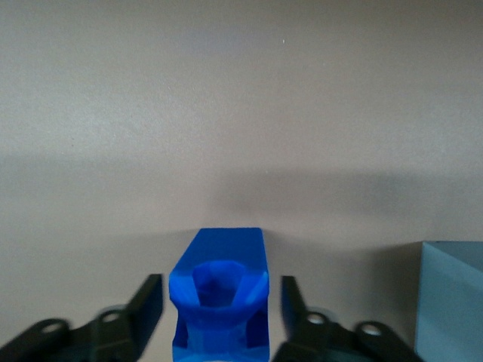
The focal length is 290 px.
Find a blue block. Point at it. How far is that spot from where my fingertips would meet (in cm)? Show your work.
Where the fingertips would meet: at (226, 281), depth: about 15.5 cm
Blue block: at (219, 279), depth: about 13.9 cm
Ahead = object depth - fingertip depth = 13.9 - 15.5 = -1.6 cm
Right of the fingertips: about -0.3 cm
Down from the fingertips: about -0.6 cm
Distance = sqrt(ahead^2 + right^2 + down^2) = sqrt((-1.6)^2 + (-0.3)^2 + (-0.6)^2) = 1.7 cm
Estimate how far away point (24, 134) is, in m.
0.205
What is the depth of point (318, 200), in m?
0.206
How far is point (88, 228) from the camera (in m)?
0.211
